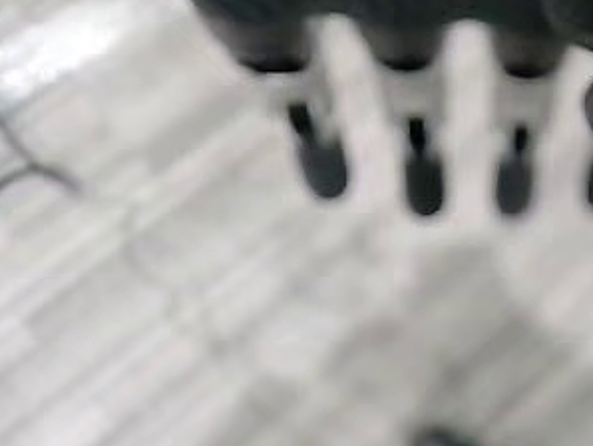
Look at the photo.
The image puts the floor @ (30, 331) at a depth of 64 centimeters.
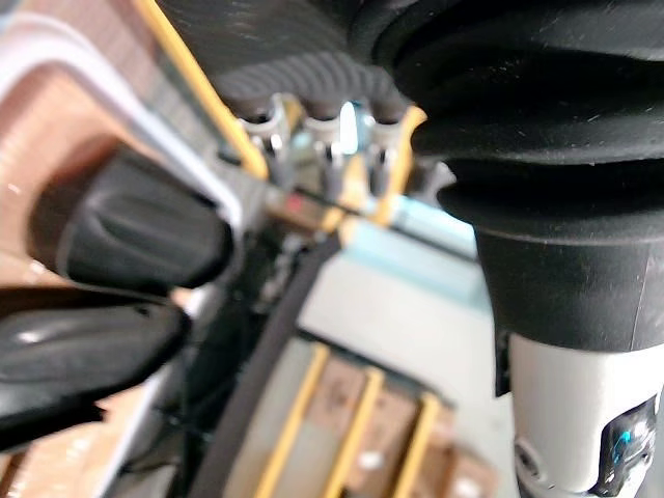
The image puts the housing @ (123, 233) at a depth of 31 centimeters.
